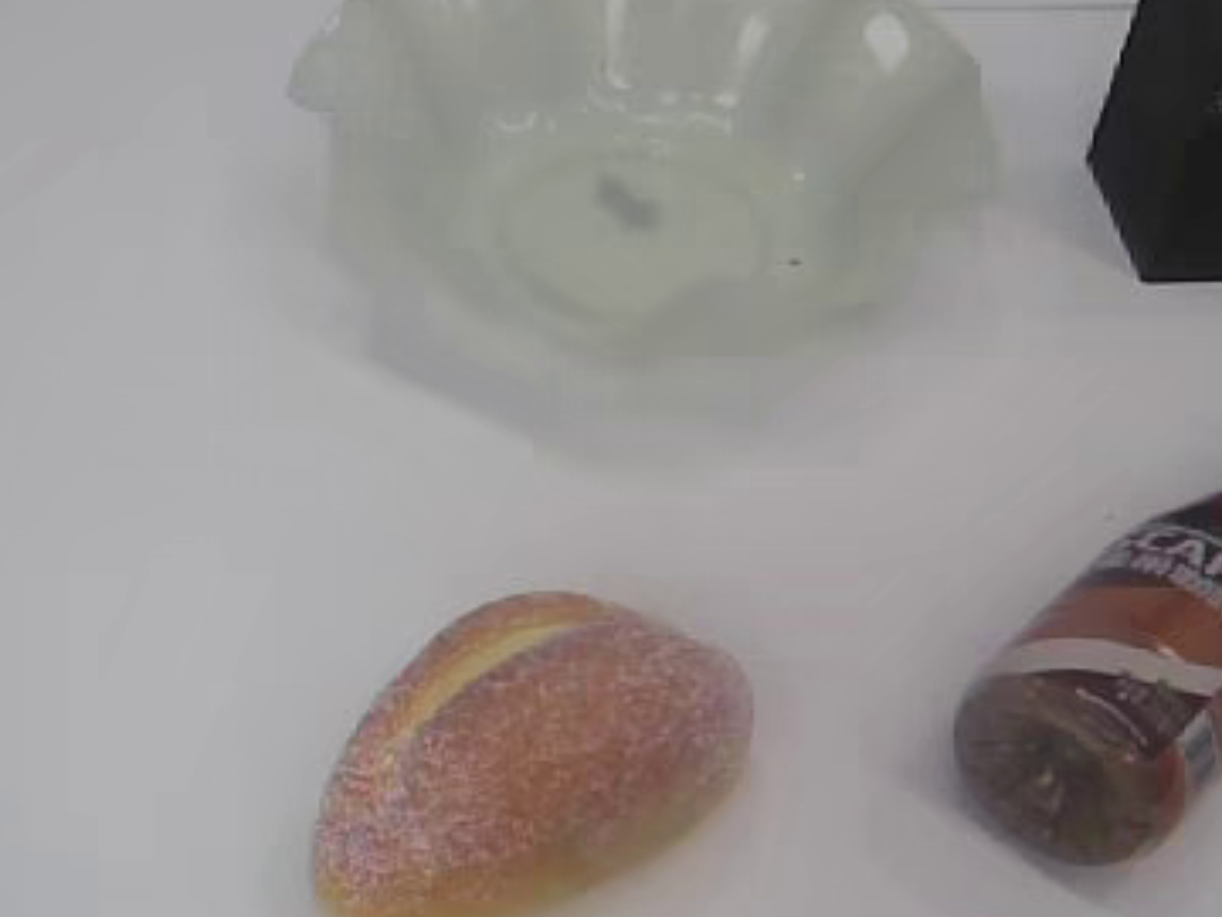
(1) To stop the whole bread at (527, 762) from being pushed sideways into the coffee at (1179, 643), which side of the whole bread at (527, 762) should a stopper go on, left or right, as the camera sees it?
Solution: Right.
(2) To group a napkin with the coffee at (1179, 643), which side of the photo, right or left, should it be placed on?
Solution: Right.
